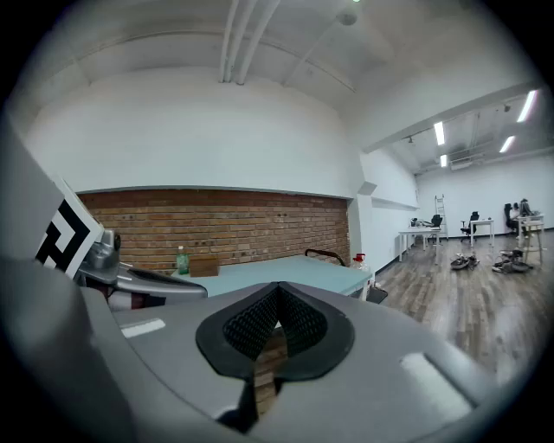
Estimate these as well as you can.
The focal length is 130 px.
When pixel column 248, row 279 and pixel column 277, row 260 are compared by camera distance, the farther is pixel column 277, row 260.
The distance of pixel column 248, row 279 from pixel column 164, row 176 is about 98 cm.
The distance of pixel column 214, row 135 from pixel column 376, row 258 is about 310 cm.
The camera sees pixel column 376, row 258 at a depth of 212 cm.
